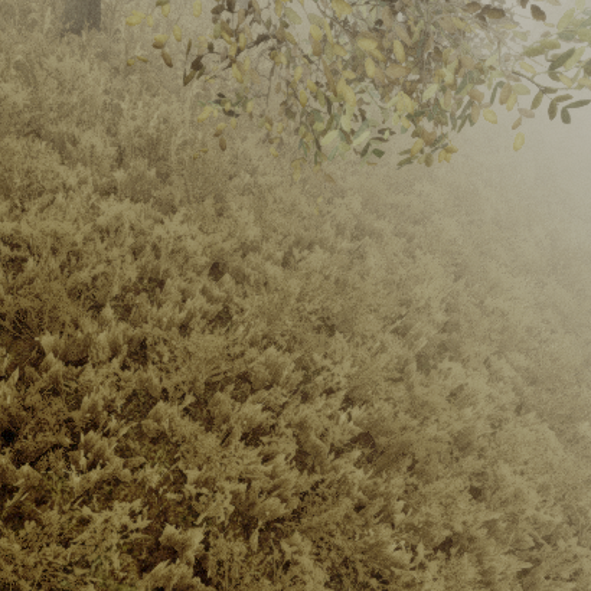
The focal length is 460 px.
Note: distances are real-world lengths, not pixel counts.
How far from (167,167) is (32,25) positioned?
127 inches

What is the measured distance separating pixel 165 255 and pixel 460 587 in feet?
12.8

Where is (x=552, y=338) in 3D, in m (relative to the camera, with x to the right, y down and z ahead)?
(3.83, 0.68, 7.01)

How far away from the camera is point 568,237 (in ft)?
36.0

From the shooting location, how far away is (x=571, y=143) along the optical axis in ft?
72.1

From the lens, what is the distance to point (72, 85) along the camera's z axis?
5965 millimetres

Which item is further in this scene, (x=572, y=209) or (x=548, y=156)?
(x=548, y=156)

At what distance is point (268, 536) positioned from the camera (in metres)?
3.28

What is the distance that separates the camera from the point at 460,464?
4381 millimetres

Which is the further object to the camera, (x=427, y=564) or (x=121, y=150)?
(x=121, y=150)

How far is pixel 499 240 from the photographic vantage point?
28.5ft

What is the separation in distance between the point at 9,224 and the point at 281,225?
304 cm

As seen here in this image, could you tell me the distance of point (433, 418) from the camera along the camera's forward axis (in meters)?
4.32

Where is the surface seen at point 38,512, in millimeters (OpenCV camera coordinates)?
(-1651, 1393, 2744)

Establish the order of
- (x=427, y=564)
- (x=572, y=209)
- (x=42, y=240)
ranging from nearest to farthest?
(x=427, y=564)
(x=42, y=240)
(x=572, y=209)

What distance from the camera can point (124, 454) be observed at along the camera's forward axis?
3.27 m

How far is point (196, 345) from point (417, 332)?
300 centimetres

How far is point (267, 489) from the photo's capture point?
3.37 metres

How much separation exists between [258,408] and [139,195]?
114 inches

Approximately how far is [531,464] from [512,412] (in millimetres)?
1037

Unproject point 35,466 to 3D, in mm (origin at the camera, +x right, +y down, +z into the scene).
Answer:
(-1742, 1147, 2902)

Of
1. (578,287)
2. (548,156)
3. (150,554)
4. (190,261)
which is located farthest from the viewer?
(548,156)

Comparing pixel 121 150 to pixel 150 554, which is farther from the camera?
pixel 121 150
